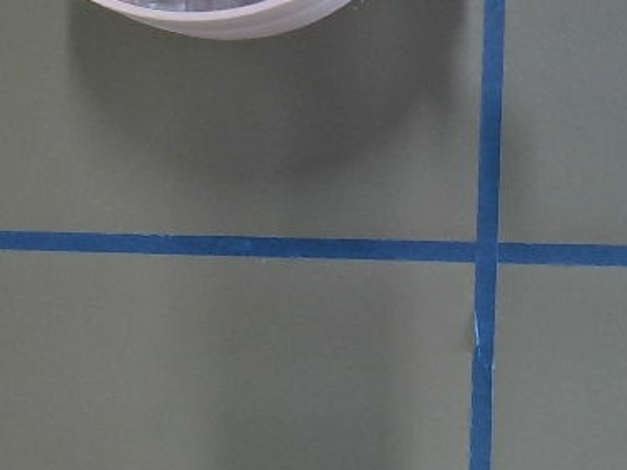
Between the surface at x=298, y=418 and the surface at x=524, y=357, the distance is 4.5 inches.
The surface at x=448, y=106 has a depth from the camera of 15.0 inches.
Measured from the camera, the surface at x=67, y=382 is 15.7 inches away.
